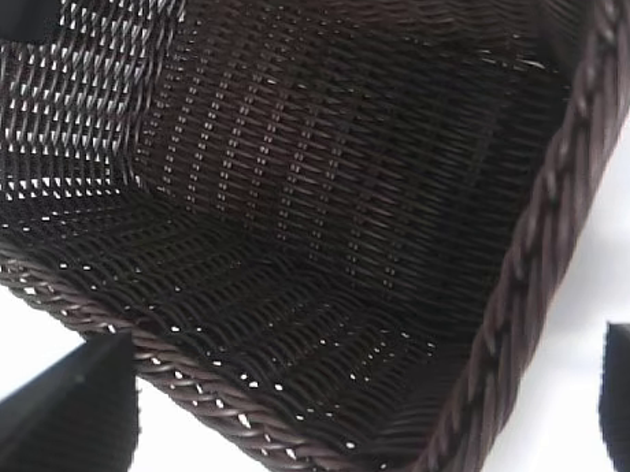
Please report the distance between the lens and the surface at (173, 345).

25.3 centimetres

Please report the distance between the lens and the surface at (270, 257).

34.4 centimetres

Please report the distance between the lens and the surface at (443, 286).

30.6 centimetres

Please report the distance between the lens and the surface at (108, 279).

30.2 centimetres

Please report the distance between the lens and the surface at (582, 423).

26.1 centimetres

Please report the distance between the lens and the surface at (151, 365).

24.9 centimetres

